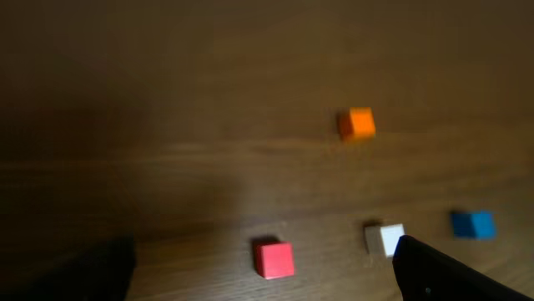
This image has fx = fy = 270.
If this photo is mirrored horizontally, which side of the blue cube seen at (473, 226) will the red cube seen at (275, 267) be on, right or left? right
If I crop a thin strip at a time from the left side, which of the red cube seen at (275, 267) or the orange cube seen at (356, 121) stays in the picture longer? the orange cube
A graduated filter darkens the photo progressively toward its top edge. Which of the orange cube seen at (356, 121) or the red cube seen at (275, 267) gets darkened more? the orange cube
In a 180-degree rotated copy of this photo, is the gripper to the left of the blue cube seen at (473, 226)? no
